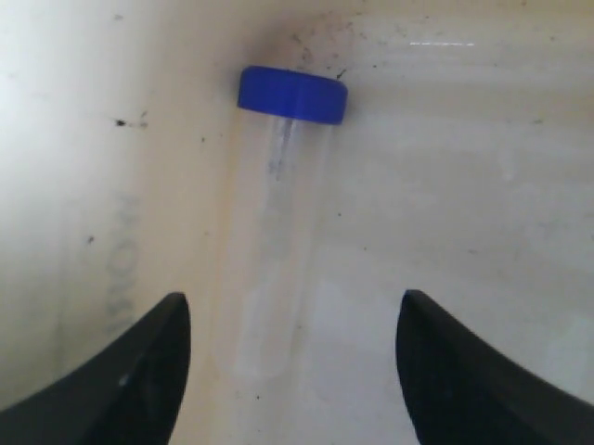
distance from fingertips to the blue-capped tube located at (283, 213) (cm) = 5.4
